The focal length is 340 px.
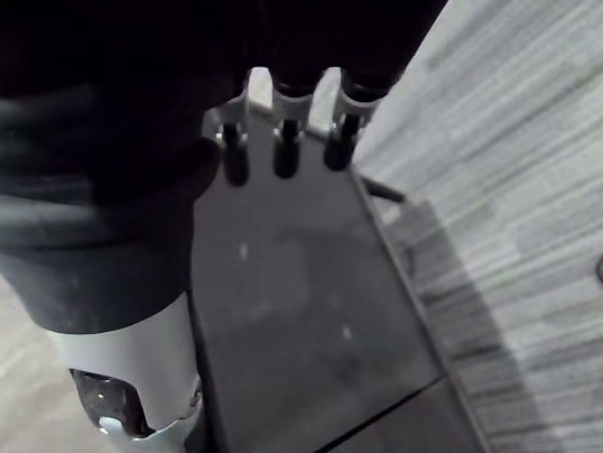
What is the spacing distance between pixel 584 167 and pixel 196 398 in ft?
2.11

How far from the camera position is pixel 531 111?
0.57 m

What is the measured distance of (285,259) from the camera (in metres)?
0.36

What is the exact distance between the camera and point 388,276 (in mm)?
481

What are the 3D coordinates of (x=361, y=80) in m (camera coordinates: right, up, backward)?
(0.020, 0.049, -0.116)

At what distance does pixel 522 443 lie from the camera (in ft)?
1.88

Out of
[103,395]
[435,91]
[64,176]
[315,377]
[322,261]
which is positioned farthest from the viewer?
[435,91]

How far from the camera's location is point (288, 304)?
331 millimetres

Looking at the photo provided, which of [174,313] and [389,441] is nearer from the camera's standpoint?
[174,313]

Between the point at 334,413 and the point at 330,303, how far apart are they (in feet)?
0.35

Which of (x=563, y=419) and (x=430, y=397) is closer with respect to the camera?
(x=430, y=397)

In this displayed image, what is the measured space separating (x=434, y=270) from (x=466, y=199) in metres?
0.15

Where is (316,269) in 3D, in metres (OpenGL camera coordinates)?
(0.017, -0.048, -0.383)

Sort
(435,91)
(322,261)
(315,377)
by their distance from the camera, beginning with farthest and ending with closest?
1. (435,91)
2. (322,261)
3. (315,377)

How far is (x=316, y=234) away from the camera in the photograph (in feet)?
1.36

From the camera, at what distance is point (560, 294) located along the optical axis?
1.764 feet

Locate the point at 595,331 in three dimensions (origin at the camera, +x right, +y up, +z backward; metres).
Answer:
(0.432, -0.154, -0.507)

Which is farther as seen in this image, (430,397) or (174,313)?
(430,397)

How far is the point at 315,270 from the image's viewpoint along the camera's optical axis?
38.1 centimetres

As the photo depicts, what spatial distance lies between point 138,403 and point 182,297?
2.5cm

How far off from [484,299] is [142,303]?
672mm

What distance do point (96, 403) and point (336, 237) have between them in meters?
0.38

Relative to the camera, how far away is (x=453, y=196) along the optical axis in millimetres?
662
